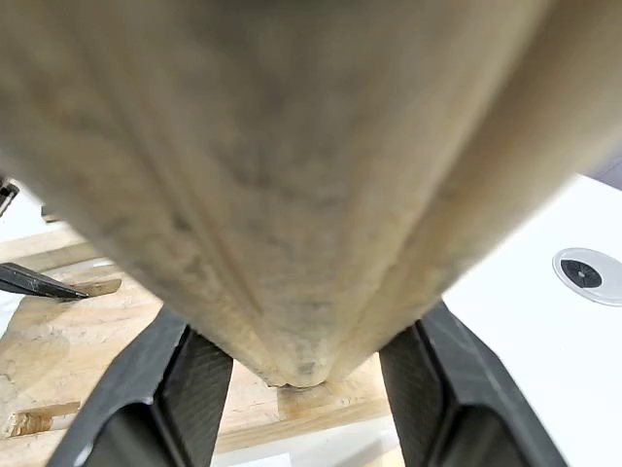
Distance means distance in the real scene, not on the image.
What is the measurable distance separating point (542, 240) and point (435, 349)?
0.253m

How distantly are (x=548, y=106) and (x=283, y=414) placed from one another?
0.423ft

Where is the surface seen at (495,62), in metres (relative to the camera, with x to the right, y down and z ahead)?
(0.018, -0.018, 0.028)

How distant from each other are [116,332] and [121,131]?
0.615 ft

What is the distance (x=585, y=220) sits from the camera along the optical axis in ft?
0.845

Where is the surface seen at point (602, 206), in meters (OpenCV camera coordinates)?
(0.269, -0.041, 0.268)

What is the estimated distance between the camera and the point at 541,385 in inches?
6.77

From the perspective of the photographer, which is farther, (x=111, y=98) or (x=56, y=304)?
(x=56, y=304)

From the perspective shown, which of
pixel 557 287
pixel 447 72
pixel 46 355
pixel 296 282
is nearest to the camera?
pixel 447 72

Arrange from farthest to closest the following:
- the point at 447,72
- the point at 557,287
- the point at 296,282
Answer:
the point at 557,287 > the point at 296,282 > the point at 447,72

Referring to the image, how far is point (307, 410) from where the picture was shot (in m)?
0.123

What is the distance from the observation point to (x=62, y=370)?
0.163 m

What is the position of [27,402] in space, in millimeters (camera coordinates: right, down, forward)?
(-145, 78, 150)

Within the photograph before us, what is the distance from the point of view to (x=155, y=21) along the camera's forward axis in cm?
2.5

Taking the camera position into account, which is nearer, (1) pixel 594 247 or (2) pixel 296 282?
(2) pixel 296 282

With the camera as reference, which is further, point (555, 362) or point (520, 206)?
point (555, 362)

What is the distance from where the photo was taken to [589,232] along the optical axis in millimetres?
248

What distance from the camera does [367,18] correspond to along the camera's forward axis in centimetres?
2.5

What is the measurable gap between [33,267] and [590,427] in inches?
15.87

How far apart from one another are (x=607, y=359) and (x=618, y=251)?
0.107 m

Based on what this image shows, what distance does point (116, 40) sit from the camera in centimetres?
2.6

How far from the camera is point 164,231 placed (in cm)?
3.9
